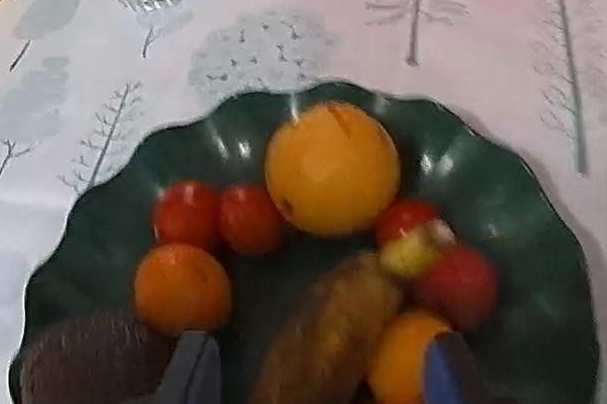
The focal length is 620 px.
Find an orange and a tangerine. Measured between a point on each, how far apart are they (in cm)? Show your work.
Orange: at (331, 171), depth ~ 23.3 cm
Tangerine: at (180, 288), depth ~ 23.1 cm
Difference in the image plane ~ 7.4 cm
Depth difference = 23.3 - 23.1 = 0.2 cm
Total distance = sqrt(difference in the image plane**2 + depth difference**2) = sqrt(7.4**2 + 0.2**2) = 7.4 cm
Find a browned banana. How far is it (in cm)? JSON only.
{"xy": [309, 402], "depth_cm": 19.7}
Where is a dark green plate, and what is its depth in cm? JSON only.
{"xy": [561, 301], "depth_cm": 21.5}
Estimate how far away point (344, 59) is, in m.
0.33
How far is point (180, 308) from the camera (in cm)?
22.9
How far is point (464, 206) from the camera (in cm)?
25.1
